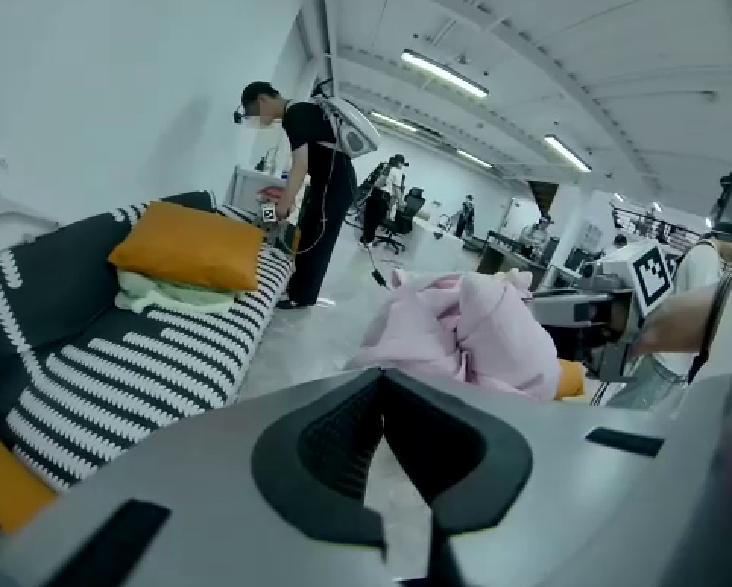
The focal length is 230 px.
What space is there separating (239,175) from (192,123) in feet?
2.172

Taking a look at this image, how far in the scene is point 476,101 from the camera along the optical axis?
2.547 m

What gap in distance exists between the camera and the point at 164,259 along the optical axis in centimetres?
58.5

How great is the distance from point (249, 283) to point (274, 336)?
24.29 inches

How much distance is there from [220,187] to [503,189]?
502.3 cm

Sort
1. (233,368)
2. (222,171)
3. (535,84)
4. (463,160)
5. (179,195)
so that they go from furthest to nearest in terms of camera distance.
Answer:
(463,160) > (535,84) > (222,171) > (179,195) > (233,368)

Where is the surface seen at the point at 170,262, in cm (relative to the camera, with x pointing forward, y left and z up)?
(59.6, 61.0, 7.9)

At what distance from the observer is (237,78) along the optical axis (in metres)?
0.901

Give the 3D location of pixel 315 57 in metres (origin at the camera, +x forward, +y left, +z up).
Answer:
(2.075, 0.732, 3.089)

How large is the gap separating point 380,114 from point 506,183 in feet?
9.875

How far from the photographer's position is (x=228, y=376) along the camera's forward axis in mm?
573

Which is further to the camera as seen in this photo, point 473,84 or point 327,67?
point 327,67

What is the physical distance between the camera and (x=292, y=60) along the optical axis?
5.550ft

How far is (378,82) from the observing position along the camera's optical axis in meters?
2.883

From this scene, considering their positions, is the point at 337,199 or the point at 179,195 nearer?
the point at 179,195

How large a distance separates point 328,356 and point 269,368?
1.110 ft

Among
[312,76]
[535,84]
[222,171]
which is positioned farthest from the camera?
[312,76]

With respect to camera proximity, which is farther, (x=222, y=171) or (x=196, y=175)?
(x=222, y=171)

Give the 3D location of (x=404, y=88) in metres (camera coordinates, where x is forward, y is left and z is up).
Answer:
(2.868, -0.615, 3.351)

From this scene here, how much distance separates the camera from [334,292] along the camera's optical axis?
6.318ft

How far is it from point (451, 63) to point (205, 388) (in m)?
3.526

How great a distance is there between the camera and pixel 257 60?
966mm

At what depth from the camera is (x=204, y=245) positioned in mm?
651
